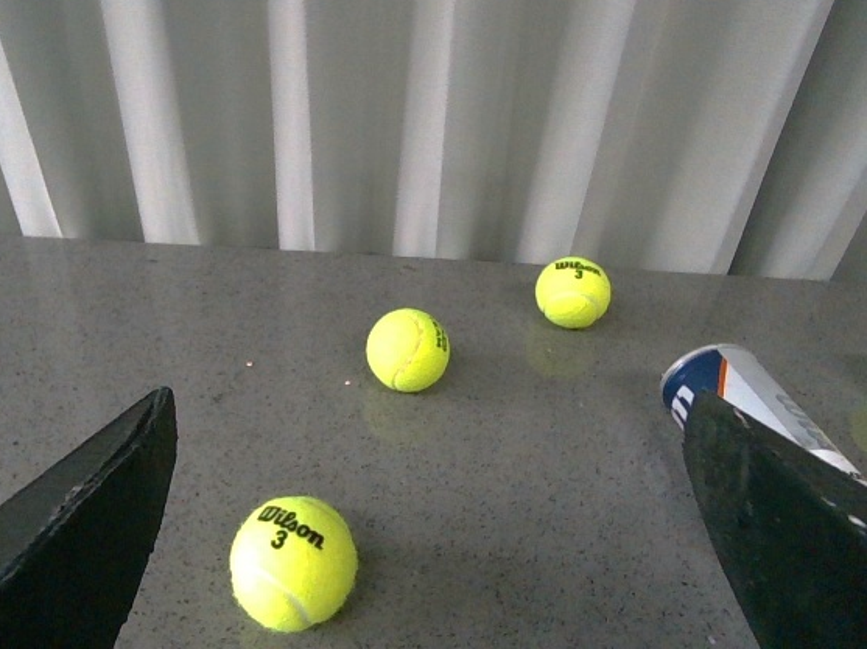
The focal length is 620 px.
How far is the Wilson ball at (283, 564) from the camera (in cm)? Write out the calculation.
Real span: about 6.9 cm
Edge pixels: (229, 564), (358, 564)
Span in pixels = 358 - 229 = 129 px
Depth = focal length * real span / span in pixels = 620 * 6.9 / 129 = 33.2 cm
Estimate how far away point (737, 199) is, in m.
0.655
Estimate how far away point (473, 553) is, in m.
0.386
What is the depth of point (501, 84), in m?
0.617
